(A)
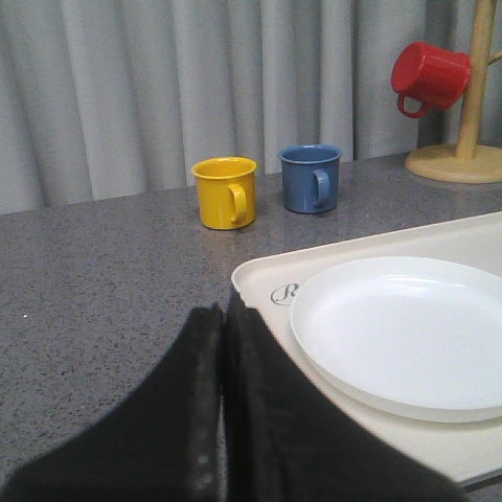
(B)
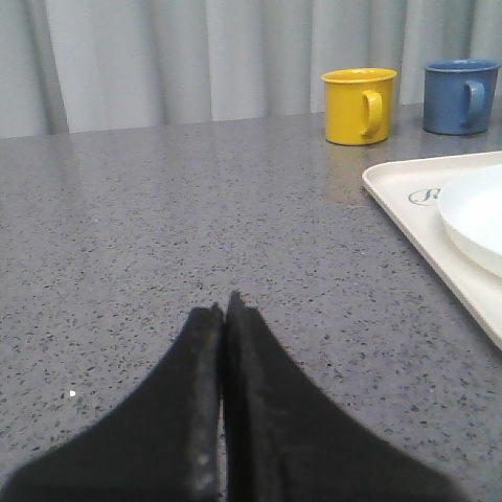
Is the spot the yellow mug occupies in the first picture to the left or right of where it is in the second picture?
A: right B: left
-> B
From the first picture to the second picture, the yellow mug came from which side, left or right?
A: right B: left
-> B
